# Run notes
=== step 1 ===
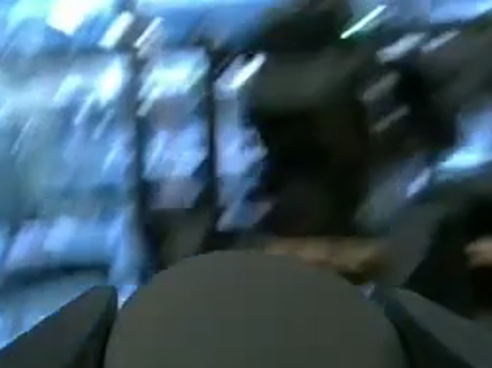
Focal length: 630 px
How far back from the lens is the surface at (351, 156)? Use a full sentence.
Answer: The surface at (351, 156) lies at roughly 11.6 inches from the camera.
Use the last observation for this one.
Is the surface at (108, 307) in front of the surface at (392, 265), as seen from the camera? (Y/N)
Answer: Y
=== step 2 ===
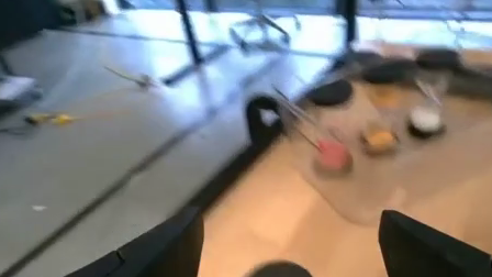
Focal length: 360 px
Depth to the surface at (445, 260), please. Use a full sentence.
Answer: The picture puts the surface at (445, 260) at a depth of 2.8 inches.
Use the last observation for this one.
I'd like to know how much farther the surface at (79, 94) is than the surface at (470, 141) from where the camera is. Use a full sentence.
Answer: Seen from the camera, the surface at (79, 94) lies further off than the surface at (470, 141) by about 98.4 inches.
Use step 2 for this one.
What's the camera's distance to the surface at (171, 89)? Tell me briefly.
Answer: The depth of the surface at (171, 89) is 106.5 inches.
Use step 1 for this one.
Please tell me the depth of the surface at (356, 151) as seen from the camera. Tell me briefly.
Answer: The surface at (356, 151) is at a depth of 11.6 inches.
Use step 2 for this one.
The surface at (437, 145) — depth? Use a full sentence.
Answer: From the lens, the surface at (437, 145) is about 16.6 inches away.
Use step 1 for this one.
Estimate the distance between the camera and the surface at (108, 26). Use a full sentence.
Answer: Relative to the camera, the surface at (108, 26) sits at a depth of 128.5 inches.
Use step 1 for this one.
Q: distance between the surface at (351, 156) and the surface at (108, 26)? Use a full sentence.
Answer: A string stretched from the surface at (351, 156) to the surface at (108, 26) would measure 125.1 inches.
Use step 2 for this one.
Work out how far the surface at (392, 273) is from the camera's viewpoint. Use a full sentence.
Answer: The picture puts the surface at (392, 273) at a depth of 3.7 inches.
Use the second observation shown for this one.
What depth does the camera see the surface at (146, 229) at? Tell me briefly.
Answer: The depth of the surface at (146, 229) is 61.6 inches.
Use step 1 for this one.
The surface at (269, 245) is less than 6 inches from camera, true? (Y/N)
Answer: N
